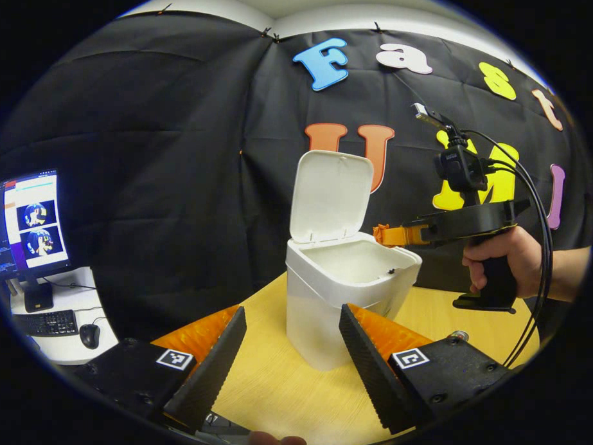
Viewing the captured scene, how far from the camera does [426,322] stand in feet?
1.453

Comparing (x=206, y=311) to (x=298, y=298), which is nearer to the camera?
(x=298, y=298)

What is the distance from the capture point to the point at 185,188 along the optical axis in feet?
2.072

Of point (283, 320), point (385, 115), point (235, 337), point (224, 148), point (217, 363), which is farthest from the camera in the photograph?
point (224, 148)

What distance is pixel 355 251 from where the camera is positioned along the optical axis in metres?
0.438

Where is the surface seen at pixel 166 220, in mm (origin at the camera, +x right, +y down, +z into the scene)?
(-450, -8, 612)

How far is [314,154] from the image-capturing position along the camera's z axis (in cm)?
31.6

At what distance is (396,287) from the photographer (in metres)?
0.263

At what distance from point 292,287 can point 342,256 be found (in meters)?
0.142

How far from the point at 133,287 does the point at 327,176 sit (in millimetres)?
793

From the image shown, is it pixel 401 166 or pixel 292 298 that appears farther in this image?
pixel 401 166

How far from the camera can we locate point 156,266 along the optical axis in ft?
2.005

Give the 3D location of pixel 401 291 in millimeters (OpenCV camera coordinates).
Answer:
(171, 126, 284)

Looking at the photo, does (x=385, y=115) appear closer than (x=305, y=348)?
No

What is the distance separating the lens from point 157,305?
2.040 ft

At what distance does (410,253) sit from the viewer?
1.101 ft

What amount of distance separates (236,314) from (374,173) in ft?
2.045

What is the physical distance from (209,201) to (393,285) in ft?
2.196

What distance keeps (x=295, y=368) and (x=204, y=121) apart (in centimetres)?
86.8

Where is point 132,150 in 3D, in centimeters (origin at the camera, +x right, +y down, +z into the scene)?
(-52.8, -26.5, 46.6)

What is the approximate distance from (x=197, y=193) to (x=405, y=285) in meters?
0.690

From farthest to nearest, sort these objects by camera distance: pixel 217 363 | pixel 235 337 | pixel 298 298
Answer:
pixel 298 298, pixel 235 337, pixel 217 363

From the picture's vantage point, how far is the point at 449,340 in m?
0.063
